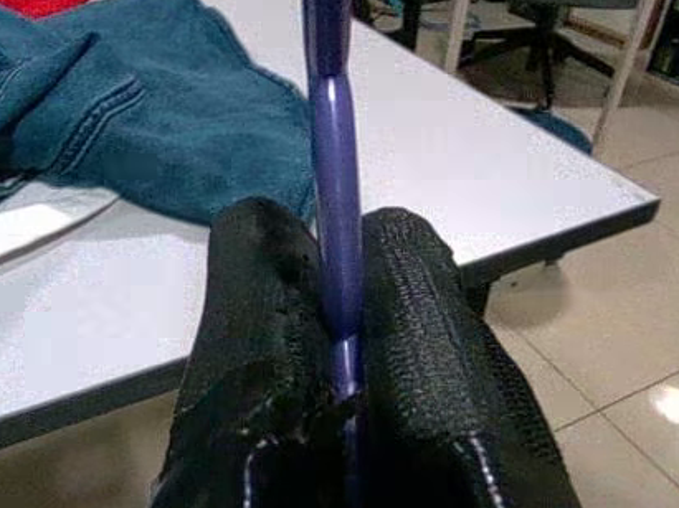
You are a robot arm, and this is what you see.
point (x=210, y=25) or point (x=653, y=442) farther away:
point (x=653, y=442)
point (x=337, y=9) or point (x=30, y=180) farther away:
point (x=30, y=180)
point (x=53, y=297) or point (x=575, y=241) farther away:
point (x=575, y=241)
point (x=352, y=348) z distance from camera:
75 mm
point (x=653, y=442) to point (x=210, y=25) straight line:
940 mm
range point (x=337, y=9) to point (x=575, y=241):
304 mm
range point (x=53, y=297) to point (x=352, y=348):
228 mm
